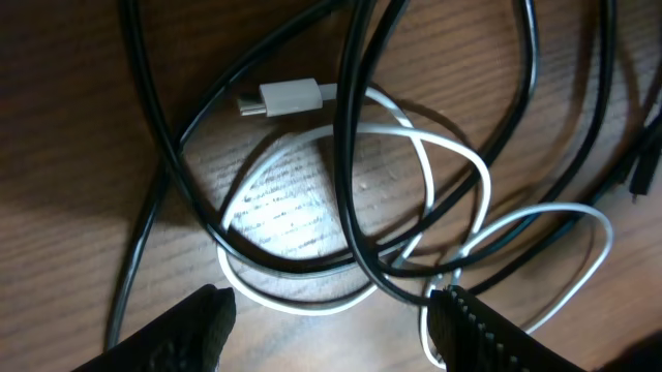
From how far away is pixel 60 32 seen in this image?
0.260ft

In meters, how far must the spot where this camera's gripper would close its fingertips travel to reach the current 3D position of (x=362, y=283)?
0.053

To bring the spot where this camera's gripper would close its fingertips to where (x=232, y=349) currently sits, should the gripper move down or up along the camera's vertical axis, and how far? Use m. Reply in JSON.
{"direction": "down", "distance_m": 0.035}

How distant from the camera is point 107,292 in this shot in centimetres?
11.2

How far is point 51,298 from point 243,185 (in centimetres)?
7.2

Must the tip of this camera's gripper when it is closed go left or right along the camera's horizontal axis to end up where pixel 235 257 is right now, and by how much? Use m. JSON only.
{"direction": "left", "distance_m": 0.034}

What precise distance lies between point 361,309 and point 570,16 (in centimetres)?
14.2

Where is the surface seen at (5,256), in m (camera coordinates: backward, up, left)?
(-0.098, -0.021, 0.096)

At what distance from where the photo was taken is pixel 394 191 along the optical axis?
13.0 centimetres

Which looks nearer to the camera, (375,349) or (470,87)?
(470,87)

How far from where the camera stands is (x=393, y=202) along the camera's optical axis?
5.19 inches

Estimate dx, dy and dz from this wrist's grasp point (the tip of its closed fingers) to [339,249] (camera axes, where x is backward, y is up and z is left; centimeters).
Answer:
(-3.9, 0.9, -0.3)

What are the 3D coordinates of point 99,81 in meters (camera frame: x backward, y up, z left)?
(-0.086, 0.027, 0.060)

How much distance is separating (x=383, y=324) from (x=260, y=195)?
9.4cm

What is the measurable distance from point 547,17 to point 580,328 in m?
0.212

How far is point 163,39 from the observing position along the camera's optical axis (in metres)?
0.086

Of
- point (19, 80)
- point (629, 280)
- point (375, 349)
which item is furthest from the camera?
point (629, 280)

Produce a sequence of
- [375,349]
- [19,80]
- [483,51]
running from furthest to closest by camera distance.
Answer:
[375,349]
[483,51]
[19,80]

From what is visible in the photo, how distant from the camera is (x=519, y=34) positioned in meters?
0.117

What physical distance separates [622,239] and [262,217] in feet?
0.685

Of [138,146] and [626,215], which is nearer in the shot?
[138,146]

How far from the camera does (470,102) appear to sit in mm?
123

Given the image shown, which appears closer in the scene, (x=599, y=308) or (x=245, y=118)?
(x=245, y=118)

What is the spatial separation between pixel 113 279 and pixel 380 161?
9.9 cm

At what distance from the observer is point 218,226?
0.112 m

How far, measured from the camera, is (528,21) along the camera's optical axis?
112 mm

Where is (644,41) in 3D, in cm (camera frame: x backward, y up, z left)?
(-13.5, 5.9, -12.6)
